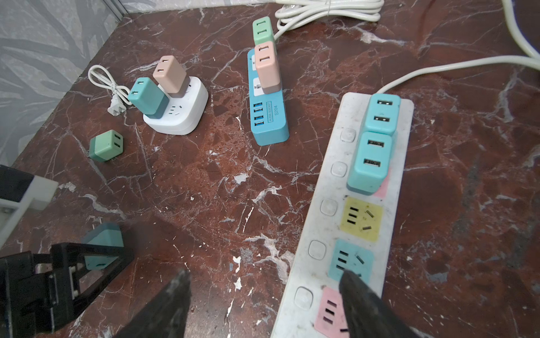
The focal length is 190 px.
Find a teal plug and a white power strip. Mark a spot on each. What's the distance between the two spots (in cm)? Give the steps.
Teal plug: at (147, 96), depth ~ 28.7 cm
White power strip: at (297, 322), depth ~ 17.1 cm
Gap across the image ~ 30.9 cm
Depth gap = 28.7 - 17.1 = 11.6 cm
Total distance = sqrt(gap across the image**2 + depth gap**2) = sqrt(30.9**2 + 11.6**2) = 33.0 cm
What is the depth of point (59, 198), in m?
0.35
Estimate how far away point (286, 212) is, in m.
0.24
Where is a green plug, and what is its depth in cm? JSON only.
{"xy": [107, 143], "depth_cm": 33.4}
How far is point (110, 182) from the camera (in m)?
0.33
